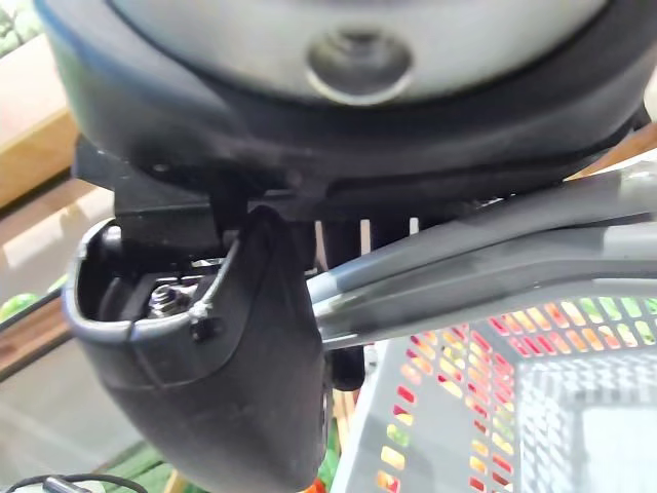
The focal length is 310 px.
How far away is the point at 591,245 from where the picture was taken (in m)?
0.063

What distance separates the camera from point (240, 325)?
0.189 feet

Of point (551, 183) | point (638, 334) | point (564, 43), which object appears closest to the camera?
point (564, 43)

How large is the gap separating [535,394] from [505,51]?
1.001 ft

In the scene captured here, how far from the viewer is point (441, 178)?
0.208 ft

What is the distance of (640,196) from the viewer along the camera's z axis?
6.1 cm

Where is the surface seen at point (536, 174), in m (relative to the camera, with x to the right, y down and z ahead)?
(0.041, -0.016, 0.063)

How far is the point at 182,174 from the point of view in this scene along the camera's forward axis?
0.199ft

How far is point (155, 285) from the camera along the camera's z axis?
61mm

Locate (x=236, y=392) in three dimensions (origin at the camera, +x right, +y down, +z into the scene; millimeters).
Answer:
(-19, 28, 61)

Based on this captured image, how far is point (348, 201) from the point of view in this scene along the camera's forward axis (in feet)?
0.224

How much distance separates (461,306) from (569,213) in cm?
3.1

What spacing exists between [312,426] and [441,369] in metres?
0.200

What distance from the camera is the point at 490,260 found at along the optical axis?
7.1 cm

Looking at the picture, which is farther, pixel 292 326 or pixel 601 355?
pixel 601 355

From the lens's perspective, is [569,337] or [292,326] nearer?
[292,326]

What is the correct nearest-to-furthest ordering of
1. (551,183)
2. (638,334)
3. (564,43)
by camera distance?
(564,43) → (551,183) → (638,334)

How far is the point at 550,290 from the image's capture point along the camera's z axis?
0.073 metres

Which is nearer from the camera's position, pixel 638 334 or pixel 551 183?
pixel 551 183

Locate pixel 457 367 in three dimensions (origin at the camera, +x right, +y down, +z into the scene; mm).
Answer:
(103, 98, 261)

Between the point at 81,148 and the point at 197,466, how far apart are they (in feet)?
0.238

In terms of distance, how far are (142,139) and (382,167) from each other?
4.5 cm
